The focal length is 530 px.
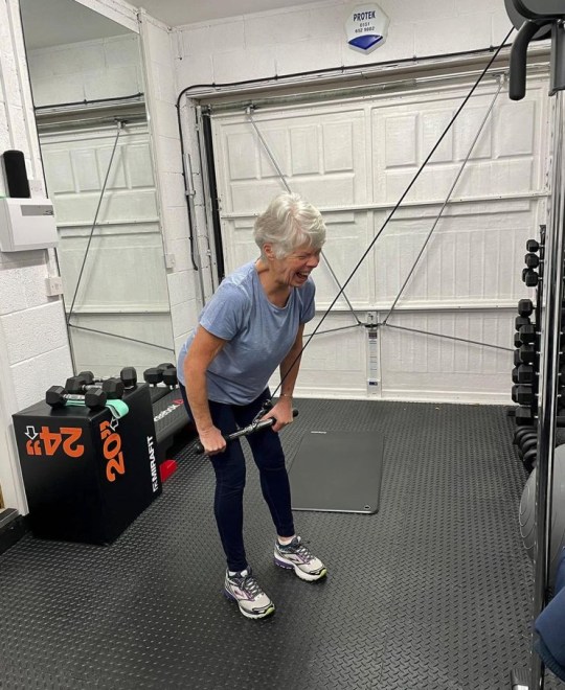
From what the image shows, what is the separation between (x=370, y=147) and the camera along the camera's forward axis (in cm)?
358

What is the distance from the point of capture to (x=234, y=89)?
363cm

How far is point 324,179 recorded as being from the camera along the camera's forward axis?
371 centimetres

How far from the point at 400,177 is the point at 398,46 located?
779 mm

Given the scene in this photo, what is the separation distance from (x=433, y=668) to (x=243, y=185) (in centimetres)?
322

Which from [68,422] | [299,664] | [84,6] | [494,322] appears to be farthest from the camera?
[494,322]

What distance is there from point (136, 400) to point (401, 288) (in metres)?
2.08

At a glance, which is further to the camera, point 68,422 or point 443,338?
point 443,338

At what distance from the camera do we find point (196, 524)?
96.9 inches

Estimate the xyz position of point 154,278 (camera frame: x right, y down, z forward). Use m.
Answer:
(-0.86, -0.44, 3.57)

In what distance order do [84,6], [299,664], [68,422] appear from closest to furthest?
[299,664] < [68,422] < [84,6]

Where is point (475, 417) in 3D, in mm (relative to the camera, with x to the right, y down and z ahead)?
(1264, 476, 3498)

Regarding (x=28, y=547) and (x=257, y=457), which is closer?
(x=257, y=457)

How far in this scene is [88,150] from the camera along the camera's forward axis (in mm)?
3018

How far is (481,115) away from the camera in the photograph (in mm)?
3346

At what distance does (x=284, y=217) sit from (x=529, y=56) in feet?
8.68

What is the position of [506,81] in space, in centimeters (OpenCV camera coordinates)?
(138, -163, 329)

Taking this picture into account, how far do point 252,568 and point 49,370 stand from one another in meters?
1.34

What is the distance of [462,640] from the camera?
67.4 inches

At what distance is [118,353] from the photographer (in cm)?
329

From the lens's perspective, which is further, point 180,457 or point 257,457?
point 180,457

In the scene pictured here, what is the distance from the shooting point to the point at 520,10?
920 mm

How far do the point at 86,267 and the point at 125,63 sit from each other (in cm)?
133
